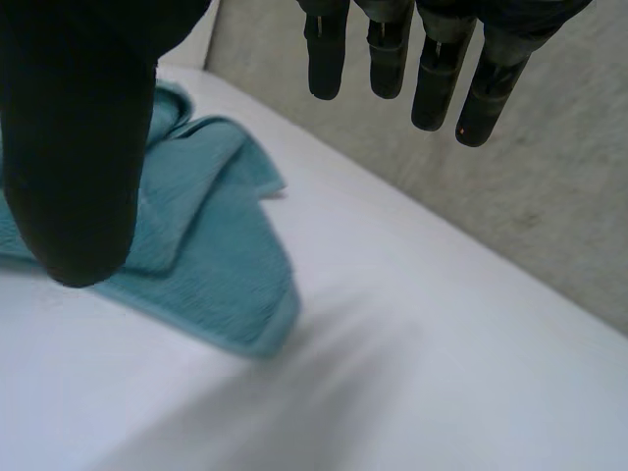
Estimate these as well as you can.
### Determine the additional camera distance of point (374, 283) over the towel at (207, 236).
6.5 cm farther.

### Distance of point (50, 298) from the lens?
23.2 cm from the camera.

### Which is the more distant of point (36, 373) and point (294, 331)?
Point (294, 331), by depth.

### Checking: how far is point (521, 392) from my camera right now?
Close to 34.2 cm.

